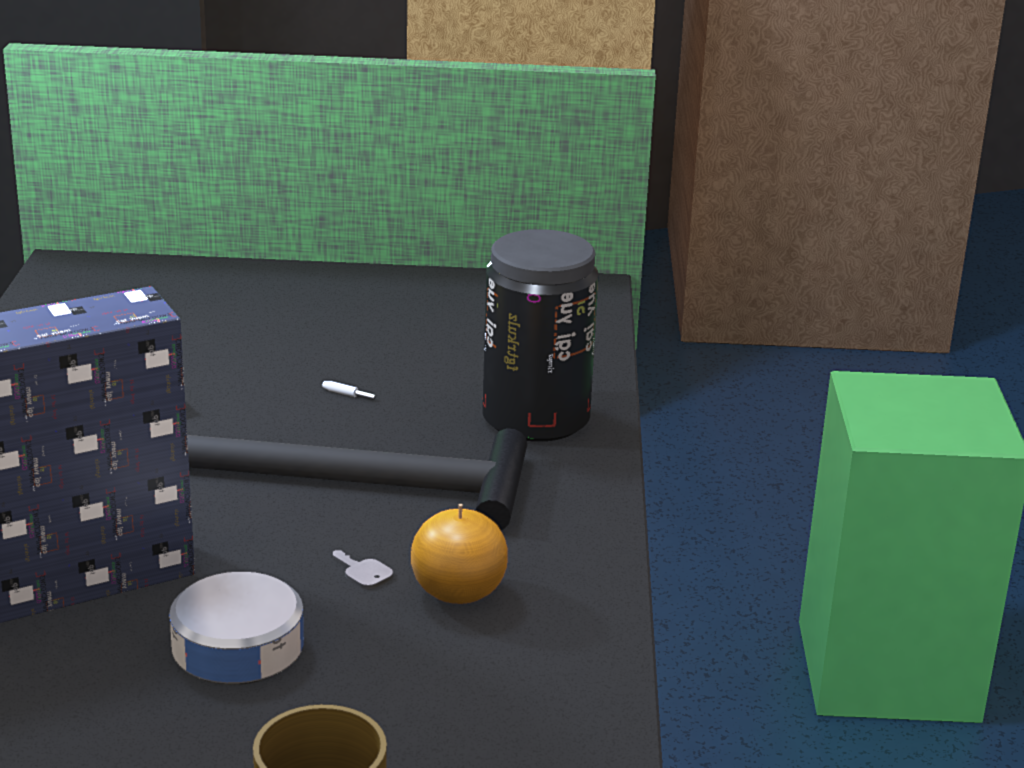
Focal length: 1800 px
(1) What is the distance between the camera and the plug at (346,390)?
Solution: about 1.49 m
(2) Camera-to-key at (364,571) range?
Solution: about 1.25 m
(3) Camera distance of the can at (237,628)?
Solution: about 1.13 m
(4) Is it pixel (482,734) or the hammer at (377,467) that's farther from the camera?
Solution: the hammer at (377,467)
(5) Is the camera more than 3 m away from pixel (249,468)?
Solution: no
